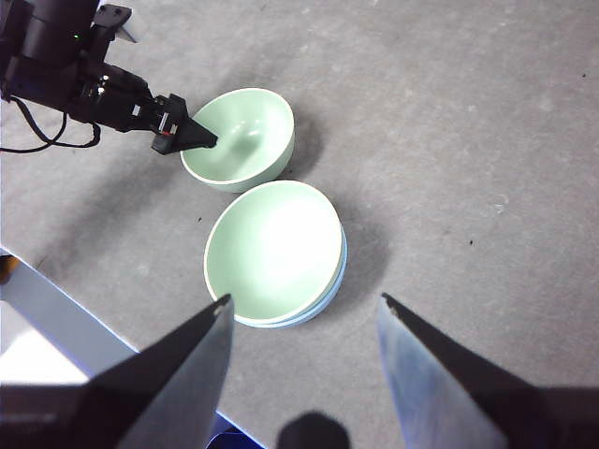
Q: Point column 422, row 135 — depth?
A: About 18.9 in from the camera.
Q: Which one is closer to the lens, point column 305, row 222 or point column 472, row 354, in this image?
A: I'd say point column 472, row 354.
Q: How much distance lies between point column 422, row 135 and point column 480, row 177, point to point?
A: roughly 3.3 in
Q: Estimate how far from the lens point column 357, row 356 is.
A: Maybe 15.1 in.
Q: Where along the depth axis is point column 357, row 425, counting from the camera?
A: I'd estimate 14.1 in.
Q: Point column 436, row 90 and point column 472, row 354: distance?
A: Estimated: 18.4 in.
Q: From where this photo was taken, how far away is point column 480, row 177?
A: 17.2 in, roughly.
